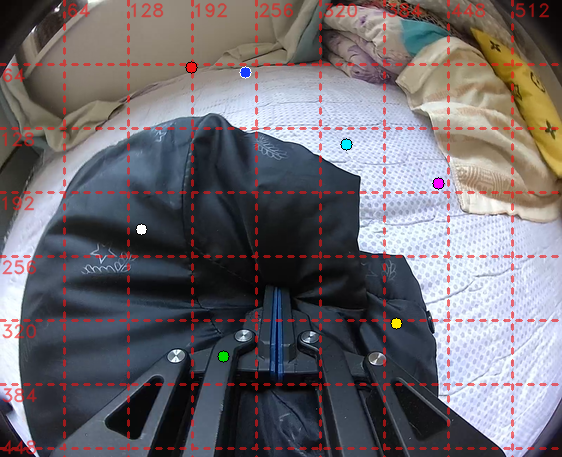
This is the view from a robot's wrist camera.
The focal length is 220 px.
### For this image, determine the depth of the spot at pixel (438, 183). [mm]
181

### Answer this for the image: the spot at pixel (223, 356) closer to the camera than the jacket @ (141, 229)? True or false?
True.

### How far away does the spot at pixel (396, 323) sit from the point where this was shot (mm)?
94

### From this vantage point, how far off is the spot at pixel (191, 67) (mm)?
549

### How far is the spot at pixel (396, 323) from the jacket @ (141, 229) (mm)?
138

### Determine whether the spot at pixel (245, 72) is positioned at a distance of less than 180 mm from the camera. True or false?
False.

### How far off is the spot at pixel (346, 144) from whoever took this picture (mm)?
222

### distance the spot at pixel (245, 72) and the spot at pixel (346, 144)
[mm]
422

